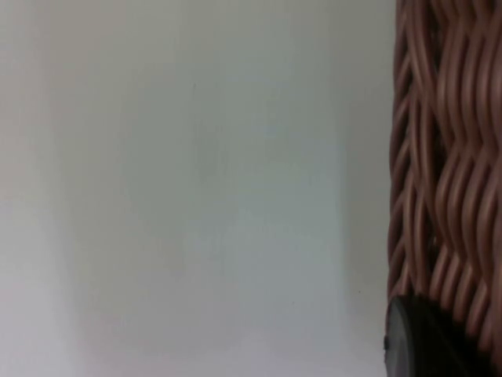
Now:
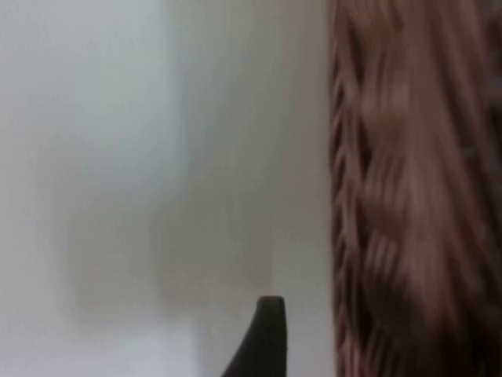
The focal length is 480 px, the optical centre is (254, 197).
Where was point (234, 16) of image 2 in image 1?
out of view
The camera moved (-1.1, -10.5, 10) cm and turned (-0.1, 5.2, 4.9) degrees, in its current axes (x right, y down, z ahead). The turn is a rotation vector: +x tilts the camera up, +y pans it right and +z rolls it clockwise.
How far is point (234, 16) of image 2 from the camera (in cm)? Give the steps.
Same point in image 1: out of view, so can't triangulate
Depth ≈ 12.9 cm
